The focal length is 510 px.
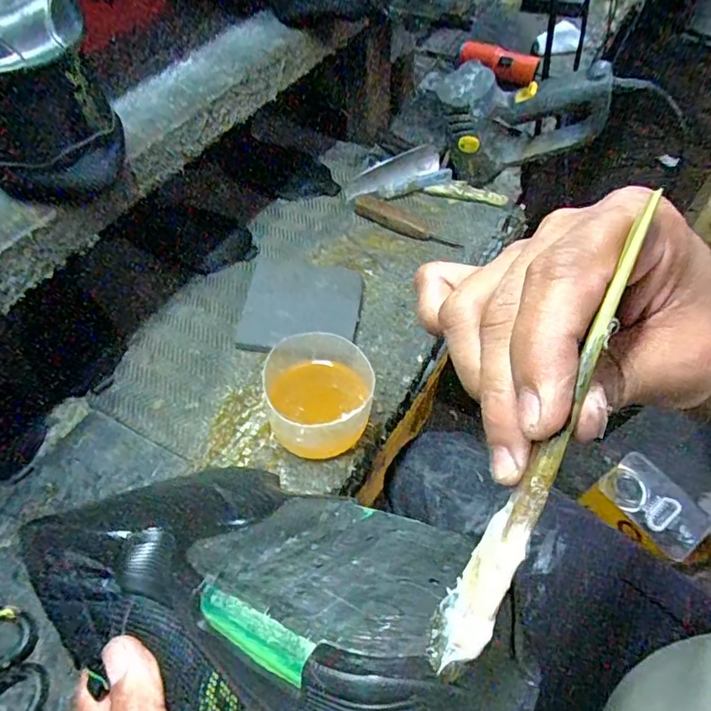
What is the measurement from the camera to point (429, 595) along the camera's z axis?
16.4 centimetres

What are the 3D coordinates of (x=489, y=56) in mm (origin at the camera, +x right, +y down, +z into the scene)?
(210, -470, 795)

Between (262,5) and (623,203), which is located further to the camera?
(262,5)

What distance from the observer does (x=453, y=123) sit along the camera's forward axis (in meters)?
0.647

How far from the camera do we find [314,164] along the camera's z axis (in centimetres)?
70.6

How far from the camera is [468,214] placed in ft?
2.068

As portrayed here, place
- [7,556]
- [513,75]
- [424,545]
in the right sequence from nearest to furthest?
[424,545], [7,556], [513,75]

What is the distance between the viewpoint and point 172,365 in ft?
1.705

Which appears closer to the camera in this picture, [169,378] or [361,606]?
[361,606]

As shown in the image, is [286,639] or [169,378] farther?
[169,378]

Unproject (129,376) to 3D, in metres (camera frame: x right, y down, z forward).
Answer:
(-0.225, 0.020, 0.517)

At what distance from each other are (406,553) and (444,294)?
0.099 m

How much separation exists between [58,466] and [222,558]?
0.349m

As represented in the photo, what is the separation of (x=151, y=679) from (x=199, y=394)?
1.039 ft

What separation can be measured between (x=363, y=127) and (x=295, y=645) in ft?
2.309

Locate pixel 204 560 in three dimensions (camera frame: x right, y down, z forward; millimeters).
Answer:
(-58, 79, 199)

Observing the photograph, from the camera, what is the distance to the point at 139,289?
1.835 feet

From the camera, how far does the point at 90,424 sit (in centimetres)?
49.6

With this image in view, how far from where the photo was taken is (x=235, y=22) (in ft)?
1.686

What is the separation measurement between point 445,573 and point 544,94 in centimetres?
60.9

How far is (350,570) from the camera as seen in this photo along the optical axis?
0.595ft

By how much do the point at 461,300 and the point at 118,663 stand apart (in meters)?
0.199

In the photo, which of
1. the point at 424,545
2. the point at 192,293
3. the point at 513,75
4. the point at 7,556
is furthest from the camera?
the point at 513,75
